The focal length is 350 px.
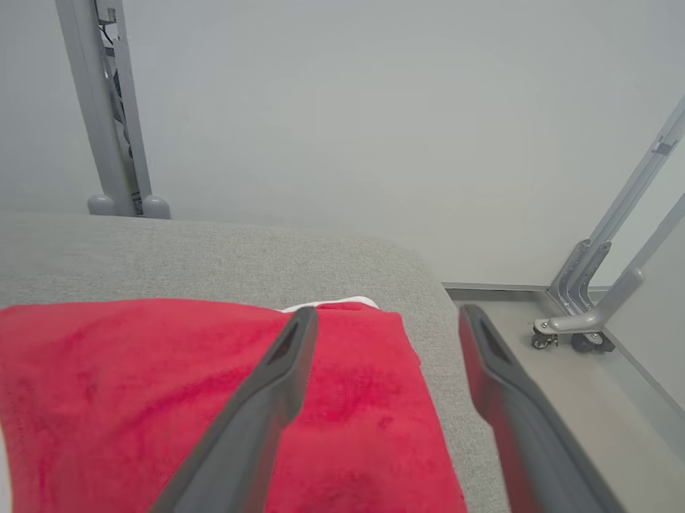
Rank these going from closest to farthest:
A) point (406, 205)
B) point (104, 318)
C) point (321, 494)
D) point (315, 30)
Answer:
point (321, 494) → point (104, 318) → point (315, 30) → point (406, 205)

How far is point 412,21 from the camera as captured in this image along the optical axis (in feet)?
1.65

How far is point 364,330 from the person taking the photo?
20.0cm

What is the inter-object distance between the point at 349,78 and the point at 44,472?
1.816ft

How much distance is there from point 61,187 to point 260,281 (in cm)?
48.1

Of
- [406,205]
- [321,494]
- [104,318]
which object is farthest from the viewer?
[406,205]

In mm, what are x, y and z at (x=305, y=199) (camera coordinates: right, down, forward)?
(-69, -107, 669)

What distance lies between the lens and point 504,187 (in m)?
0.69

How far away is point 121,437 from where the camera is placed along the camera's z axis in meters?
0.14

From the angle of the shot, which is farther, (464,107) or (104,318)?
(464,107)

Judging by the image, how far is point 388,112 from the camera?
0.58 metres

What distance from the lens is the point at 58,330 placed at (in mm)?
170

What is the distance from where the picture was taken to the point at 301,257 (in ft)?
1.16

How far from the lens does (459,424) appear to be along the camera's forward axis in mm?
214

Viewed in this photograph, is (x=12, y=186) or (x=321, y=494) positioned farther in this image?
(x=12, y=186)

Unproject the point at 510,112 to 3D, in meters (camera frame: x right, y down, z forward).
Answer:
(0.299, -0.259, 0.597)

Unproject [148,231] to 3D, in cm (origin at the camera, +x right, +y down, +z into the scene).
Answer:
(-18.5, -2.4, 35.5)

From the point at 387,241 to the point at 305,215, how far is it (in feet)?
1.00

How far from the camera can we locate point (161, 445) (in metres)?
0.14

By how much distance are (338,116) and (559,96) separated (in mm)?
398

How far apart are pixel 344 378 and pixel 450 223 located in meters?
0.63

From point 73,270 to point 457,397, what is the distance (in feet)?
1.00

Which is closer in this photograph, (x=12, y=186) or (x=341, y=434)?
(x=341, y=434)
